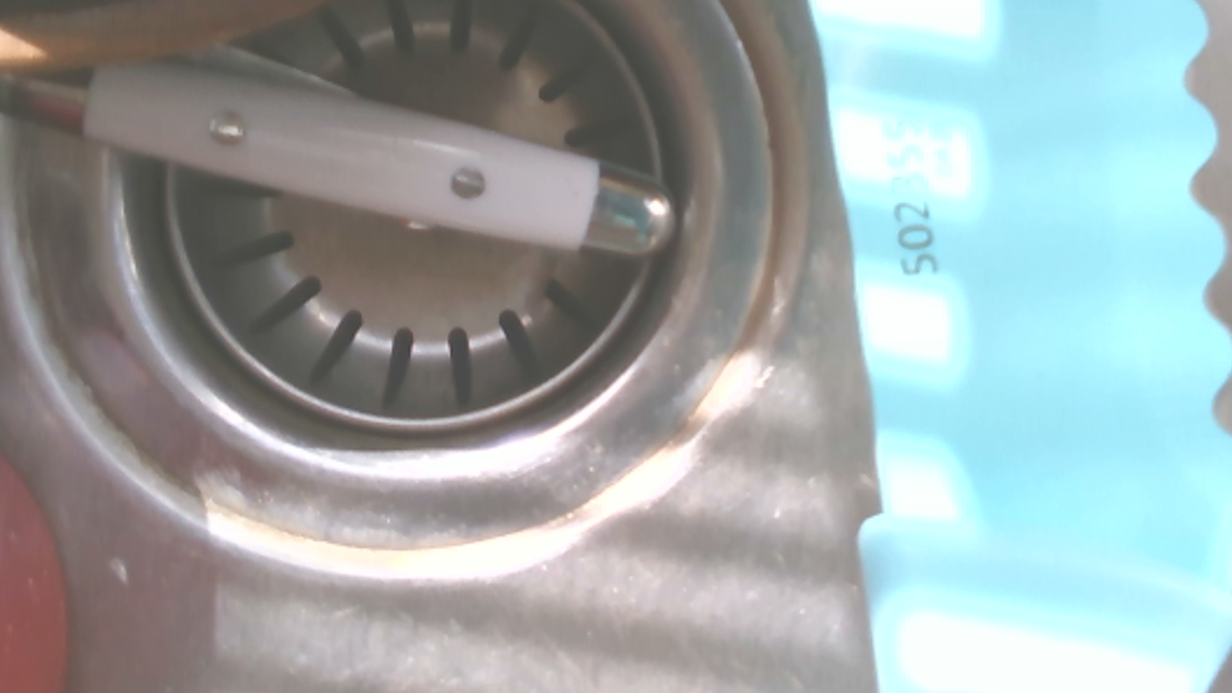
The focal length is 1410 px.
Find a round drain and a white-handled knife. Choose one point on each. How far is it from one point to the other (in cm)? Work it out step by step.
Round drain: pixel (409, 253), depth ≈ 22.1 cm
White-handled knife: pixel (376, 159), depth ≈ 20.3 cm
Difference across the image ≈ 1.5 cm
Depth difference = 22.1 - 20.3 = 1.8 cm
Straight-line distance = √(difference across the image² + depth difference²) = √(1.5² + 1.8²) = 2.3 cm
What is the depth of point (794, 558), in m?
0.21
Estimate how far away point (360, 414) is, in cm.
21.9
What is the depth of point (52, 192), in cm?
20.9
